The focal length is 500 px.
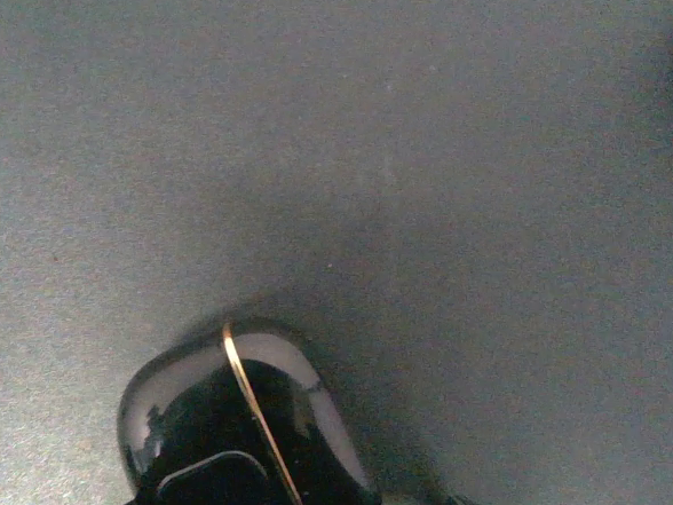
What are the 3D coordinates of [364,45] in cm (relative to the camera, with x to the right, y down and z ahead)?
(0.6, -4.8, 11.5)

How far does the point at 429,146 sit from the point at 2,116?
0.323 feet

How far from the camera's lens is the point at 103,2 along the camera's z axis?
10.9 centimetres

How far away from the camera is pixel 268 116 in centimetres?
11.2

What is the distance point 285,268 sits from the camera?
0.11m

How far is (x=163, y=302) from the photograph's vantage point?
4.27 inches

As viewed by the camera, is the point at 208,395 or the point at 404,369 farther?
the point at 404,369

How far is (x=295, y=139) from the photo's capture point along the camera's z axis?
113mm

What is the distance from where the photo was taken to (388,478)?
0.11 meters

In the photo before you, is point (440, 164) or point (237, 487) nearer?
point (237, 487)

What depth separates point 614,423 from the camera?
0.387 feet

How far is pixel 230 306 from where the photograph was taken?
110mm

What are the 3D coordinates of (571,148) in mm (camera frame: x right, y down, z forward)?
(54, -24, 119)

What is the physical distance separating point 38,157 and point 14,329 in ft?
0.13

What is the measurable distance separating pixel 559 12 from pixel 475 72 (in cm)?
2.5

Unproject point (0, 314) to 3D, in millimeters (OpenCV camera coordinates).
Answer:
(-76, 14, 105)

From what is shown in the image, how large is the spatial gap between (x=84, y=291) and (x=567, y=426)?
0.11 meters

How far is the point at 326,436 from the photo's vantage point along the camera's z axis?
90mm

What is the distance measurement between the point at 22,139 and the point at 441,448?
0.12 m
